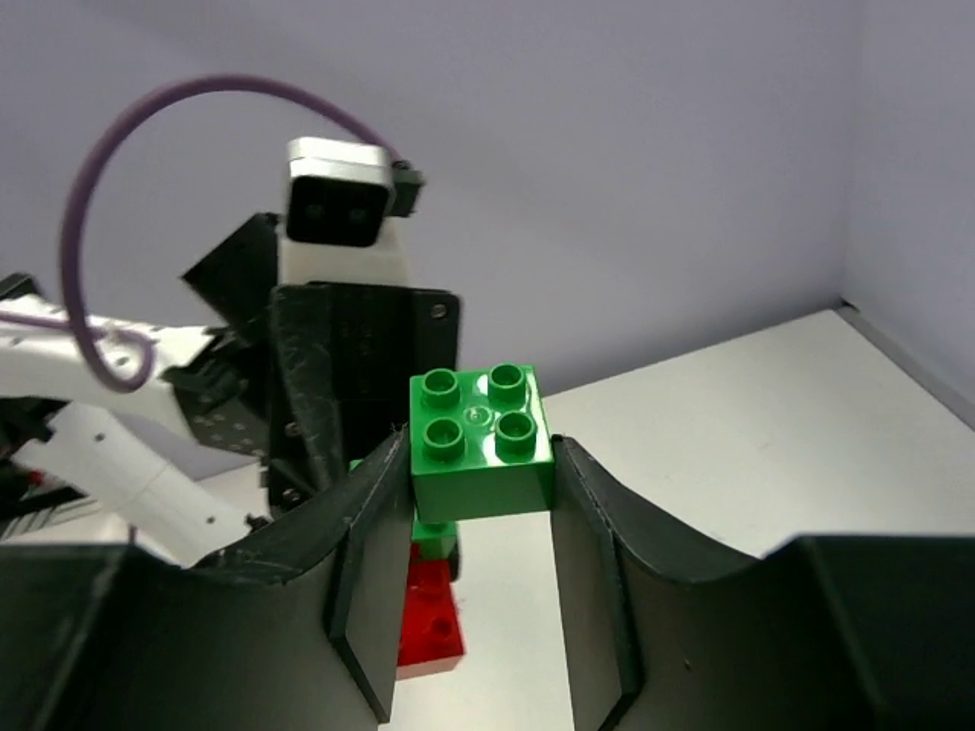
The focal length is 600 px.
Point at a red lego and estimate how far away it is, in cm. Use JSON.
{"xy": [431, 640], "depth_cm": 18.7}
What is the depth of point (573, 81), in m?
0.63
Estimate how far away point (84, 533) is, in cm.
87.8
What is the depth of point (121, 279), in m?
0.70
